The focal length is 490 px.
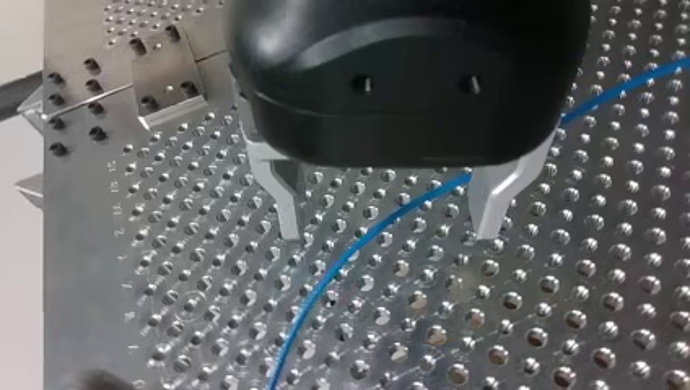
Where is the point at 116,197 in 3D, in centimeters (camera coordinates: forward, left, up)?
(32.0, 15.1, 0.8)

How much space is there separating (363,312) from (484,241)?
7.3 cm

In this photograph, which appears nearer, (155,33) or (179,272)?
(179,272)

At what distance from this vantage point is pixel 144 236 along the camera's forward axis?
0.301 m

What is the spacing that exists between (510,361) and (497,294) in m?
0.033

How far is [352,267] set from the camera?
0.862 ft

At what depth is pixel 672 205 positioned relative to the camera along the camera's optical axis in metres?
0.253

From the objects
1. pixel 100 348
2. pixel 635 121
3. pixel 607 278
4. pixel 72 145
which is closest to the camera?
pixel 607 278

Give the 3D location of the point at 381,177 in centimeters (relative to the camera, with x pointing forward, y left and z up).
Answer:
(29.5, -1.8, 1.9)

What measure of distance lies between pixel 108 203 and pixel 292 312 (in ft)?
0.499

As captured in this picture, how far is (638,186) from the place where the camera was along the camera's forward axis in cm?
26.3

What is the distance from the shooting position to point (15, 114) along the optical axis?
0.464 metres

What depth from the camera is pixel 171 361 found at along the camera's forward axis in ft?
0.816

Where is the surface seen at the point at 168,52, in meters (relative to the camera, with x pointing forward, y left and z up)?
(0.396, 0.145, 0.126)

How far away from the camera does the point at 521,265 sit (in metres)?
0.247

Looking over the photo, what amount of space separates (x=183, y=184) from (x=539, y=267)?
8.73 inches

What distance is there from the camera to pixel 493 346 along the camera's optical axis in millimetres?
227

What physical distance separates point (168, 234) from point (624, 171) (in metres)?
0.261

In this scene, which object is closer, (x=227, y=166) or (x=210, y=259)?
(x=210, y=259)

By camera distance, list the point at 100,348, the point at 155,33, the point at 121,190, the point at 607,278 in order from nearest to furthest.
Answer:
1. the point at 607,278
2. the point at 100,348
3. the point at 121,190
4. the point at 155,33

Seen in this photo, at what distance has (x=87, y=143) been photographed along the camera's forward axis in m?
0.356

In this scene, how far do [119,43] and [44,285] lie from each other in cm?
23.1

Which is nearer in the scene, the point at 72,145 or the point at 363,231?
the point at 363,231
